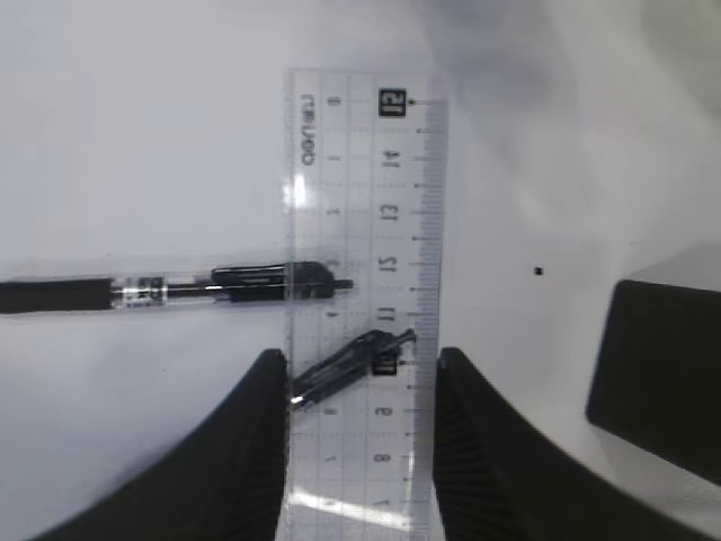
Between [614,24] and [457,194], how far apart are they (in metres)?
0.119

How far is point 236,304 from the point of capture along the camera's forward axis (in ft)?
0.747

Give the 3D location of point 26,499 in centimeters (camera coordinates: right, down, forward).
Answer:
(-12.6, 9.4, 20.8)

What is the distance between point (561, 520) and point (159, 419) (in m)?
0.193

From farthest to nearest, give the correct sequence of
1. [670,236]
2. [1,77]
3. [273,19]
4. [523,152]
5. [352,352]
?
1. [670,236]
2. [523,152]
3. [273,19]
4. [1,77]
5. [352,352]

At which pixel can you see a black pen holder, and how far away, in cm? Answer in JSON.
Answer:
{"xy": [658, 373], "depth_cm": 24.4}

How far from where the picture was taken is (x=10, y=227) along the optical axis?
0.669 feet

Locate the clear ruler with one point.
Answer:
(364, 202)

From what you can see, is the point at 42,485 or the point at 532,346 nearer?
the point at 42,485

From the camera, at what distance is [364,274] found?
0.357 feet

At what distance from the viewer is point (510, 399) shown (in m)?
0.268

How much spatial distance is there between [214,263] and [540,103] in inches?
6.63

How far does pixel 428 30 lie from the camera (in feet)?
0.813

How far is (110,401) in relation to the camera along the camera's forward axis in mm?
215

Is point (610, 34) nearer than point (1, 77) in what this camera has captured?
No

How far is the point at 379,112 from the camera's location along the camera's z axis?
0.104 meters

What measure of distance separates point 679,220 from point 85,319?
286 mm

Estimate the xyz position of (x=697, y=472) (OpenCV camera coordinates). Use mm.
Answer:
(132, 88, 219)

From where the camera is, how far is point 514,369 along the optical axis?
26.7 centimetres
